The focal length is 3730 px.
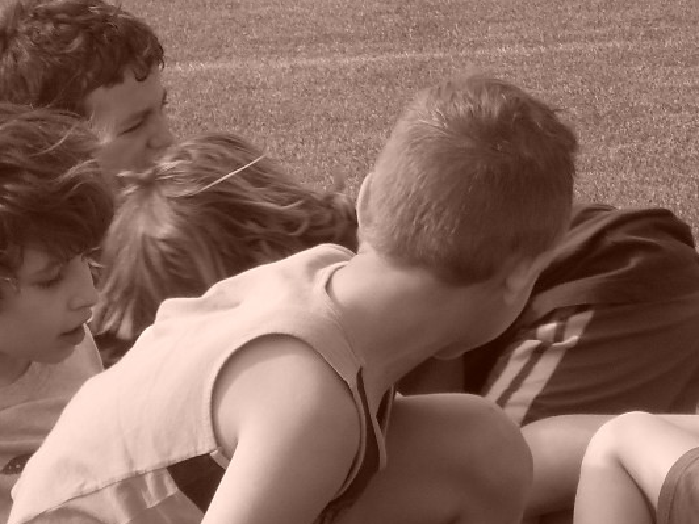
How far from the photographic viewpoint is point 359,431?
183 inches

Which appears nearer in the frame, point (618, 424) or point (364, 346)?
point (364, 346)

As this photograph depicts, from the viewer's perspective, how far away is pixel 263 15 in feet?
86.0

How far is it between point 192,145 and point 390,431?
1.60 meters

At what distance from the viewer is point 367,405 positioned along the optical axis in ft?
15.4

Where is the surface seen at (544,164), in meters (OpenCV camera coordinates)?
(0.25, -0.12, 4.77)

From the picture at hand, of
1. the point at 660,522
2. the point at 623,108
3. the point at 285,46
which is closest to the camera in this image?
the point at 660,522

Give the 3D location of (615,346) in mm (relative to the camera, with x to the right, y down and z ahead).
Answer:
(527, 167, 7381)

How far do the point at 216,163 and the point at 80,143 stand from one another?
0.63m

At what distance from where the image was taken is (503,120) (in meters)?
4.75

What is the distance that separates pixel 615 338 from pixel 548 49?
50.6 ft

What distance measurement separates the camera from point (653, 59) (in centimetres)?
2135

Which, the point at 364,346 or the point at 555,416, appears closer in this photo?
the point at 364,346

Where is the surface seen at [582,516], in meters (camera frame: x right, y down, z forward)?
(0.39, 0.43, 6.22)

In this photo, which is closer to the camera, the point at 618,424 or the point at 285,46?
the point at 618,424

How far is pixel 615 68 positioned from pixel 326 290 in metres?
16.3

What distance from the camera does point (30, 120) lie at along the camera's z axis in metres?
6.19

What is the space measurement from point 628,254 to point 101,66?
5.19ft

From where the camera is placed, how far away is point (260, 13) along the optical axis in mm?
26305

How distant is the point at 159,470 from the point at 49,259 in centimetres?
95

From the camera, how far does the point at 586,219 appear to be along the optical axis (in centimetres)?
759

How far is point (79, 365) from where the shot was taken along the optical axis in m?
6.38

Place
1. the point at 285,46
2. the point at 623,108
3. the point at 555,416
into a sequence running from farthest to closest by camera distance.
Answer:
the point at 285,46 → the point at 623,108 → the point at 555,416
